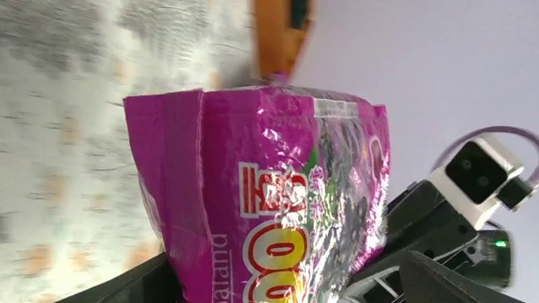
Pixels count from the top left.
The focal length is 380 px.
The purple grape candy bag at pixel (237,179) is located 5.1 cm from the end effector's fingertips.
